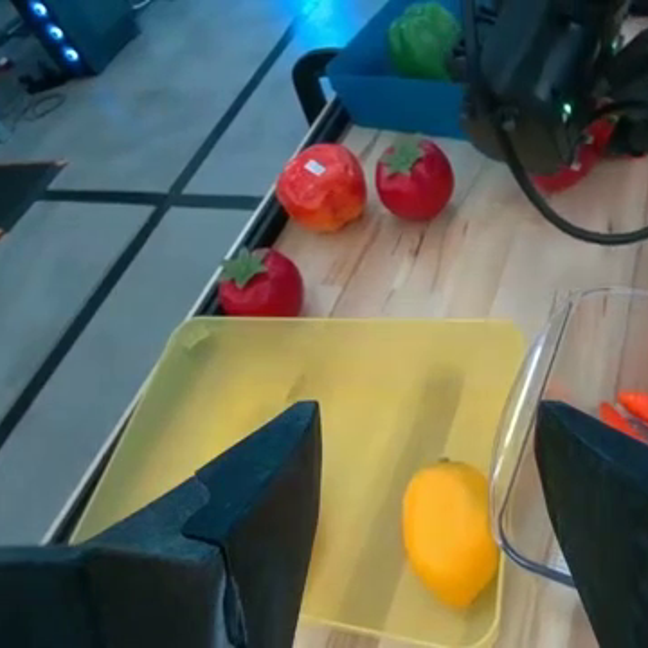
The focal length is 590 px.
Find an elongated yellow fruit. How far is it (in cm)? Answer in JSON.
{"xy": [447, 530], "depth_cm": 30.7}
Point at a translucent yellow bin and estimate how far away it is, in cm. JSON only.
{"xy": [213, 411], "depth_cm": 45.7}
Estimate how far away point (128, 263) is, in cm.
202.1
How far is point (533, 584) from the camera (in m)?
0.328
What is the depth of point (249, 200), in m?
2.044
